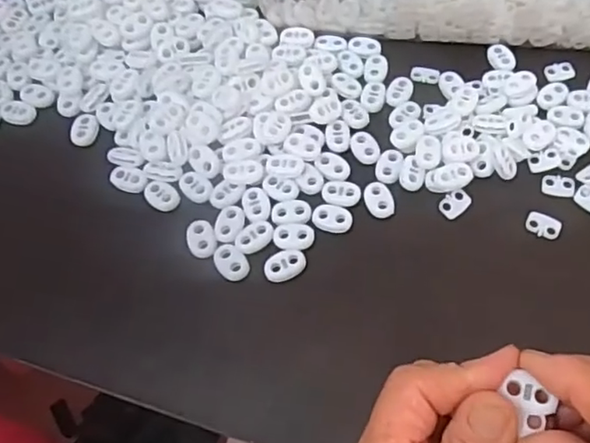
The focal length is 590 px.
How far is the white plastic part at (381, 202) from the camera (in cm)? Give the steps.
Endpoints: (379, 182), (379, 219)
Real span ~ 2.1 cm
Span in the image = 219 - 182 = 37 px
Distance from the camera = focal length * real span / span in the image = 590 * 2.1 / 37 = 33.5 cm
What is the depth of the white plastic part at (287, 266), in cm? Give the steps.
Endpoints: (264, 265), (305, 265)
Real span ~ 2.3 cm
Span in the image = 305 - 264 = 41 px
Distance from the camera = focal length * real span / span in the image = 590 * 2.3 / 41 = 33.1 cm
